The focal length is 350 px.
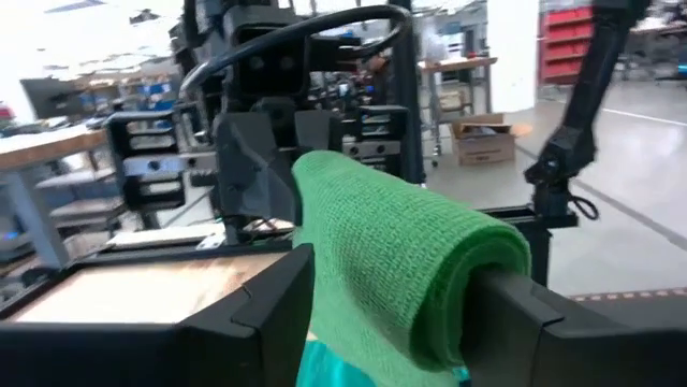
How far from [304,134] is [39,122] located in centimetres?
490.5

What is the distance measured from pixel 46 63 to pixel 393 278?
518.5 cm

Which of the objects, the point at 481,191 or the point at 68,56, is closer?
the point at 481,191

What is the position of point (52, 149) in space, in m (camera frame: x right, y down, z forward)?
(-1.152, -0.181, 1.349)

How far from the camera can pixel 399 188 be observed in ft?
0.370

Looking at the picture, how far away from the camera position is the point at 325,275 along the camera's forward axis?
12.6cm

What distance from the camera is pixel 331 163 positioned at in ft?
0.502

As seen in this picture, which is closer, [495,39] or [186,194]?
[186,194]

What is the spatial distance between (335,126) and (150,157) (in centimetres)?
11.1

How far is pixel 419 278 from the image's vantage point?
8.2 centimetres

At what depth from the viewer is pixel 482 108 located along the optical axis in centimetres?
466.6

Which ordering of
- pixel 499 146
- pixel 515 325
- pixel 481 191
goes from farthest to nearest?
pixel 499 146, pixel 481 191, pixel 515 325

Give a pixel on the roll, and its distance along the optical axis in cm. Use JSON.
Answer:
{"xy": [397, 247], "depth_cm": 9.1}

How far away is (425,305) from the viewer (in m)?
0.081

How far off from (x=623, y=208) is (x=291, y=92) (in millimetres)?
2789

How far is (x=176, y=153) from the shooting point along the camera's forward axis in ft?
0.681

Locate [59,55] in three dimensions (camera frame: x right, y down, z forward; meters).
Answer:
(-3.205, -1.576, 3.853)

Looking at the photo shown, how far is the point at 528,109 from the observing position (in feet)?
16.395
